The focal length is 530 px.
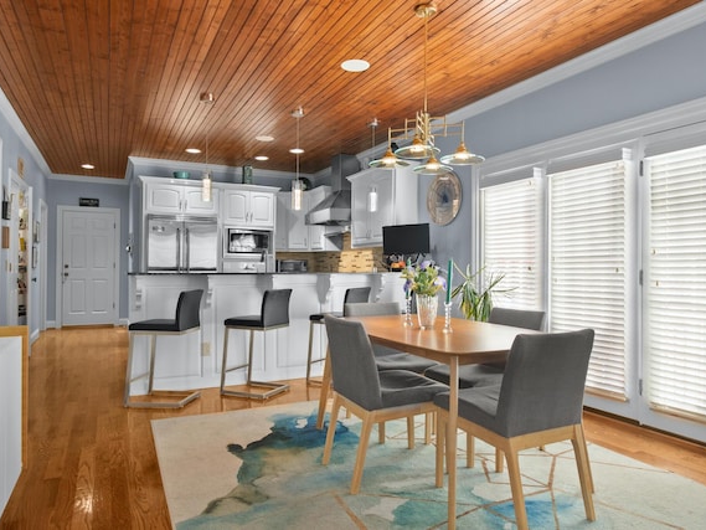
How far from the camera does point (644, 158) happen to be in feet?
11.3

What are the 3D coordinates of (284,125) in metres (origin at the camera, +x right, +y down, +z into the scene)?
(-0.73, -1.48, 5.68)

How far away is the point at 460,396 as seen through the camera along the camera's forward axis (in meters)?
2.34

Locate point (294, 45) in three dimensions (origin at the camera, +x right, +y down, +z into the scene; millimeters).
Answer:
(-391, -1477, 3583)

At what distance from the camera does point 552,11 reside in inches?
121

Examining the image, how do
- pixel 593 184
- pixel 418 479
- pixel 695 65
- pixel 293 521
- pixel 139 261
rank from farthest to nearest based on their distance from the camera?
pixel 139 261 > pixel 593 184 > pixel 695 65 > pixel 418 479 > pixel 293 521

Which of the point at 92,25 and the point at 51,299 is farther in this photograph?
the point at 51,299

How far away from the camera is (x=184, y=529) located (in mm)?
2176

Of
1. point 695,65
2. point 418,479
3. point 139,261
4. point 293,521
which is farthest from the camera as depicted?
point 139,261

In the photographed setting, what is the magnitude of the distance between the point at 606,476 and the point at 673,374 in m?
0.98

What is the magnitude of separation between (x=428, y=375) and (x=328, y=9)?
2207mm

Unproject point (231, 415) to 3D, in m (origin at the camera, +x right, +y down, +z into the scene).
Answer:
(-0.87, 1.08, 3.85)

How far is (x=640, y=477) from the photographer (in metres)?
2.67

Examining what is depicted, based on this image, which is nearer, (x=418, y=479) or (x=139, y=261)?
(x=418, y=479)

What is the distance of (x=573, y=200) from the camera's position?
3.98 m

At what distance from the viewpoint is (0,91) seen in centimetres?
461

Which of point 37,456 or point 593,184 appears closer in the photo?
point 37,456

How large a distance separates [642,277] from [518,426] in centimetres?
196

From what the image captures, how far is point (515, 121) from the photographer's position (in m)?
4.51

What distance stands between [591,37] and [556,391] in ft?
8.22

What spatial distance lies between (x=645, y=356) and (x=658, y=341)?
5.3 inches

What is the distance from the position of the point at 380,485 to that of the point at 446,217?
331 cm

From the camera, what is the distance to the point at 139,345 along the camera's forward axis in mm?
4507
